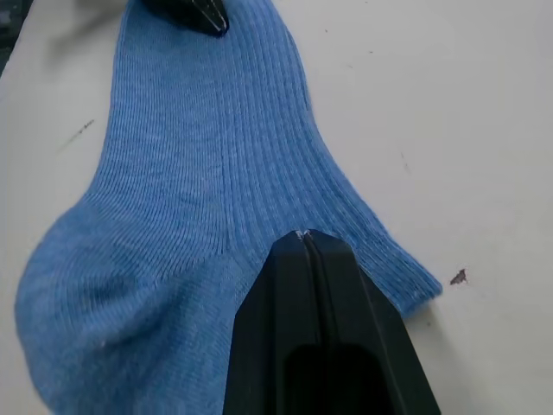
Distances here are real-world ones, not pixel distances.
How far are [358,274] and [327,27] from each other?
15.1 cm

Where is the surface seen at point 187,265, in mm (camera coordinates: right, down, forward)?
(-26, 17, 99)

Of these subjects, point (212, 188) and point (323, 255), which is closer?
point (323, 255)

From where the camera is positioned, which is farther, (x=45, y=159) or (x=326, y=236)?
(x=45, y=159)

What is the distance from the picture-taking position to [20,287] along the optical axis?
0.088 metres

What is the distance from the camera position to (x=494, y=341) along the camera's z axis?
0.090m

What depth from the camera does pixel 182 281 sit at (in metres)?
0.094

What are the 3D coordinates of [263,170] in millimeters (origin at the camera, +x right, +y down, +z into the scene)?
(-5, -12, 119)

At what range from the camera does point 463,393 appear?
0.083 metres

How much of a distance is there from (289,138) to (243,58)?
5.5 cm

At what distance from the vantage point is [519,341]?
90 mm

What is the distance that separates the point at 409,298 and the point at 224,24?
14.9cm

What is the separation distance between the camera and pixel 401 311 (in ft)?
0.299

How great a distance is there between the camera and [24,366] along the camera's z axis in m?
0.084

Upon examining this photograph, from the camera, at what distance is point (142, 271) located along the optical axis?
93 millimetres

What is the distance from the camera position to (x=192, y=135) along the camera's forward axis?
132mm

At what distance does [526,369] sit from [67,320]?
4.50 inches

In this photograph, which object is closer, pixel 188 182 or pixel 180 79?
pixel 188 182

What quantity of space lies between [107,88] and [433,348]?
0.165 metres

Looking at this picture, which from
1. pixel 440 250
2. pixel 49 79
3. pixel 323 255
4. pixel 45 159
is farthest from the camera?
pixel 49 79

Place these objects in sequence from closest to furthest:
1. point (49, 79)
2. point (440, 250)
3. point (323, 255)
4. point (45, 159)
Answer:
point (323, 255)
point (440, 250)
point (45, 159)
point (49, 79)

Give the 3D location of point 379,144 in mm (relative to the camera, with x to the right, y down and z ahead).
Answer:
(39, -23, 128)

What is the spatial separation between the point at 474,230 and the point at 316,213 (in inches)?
2.03
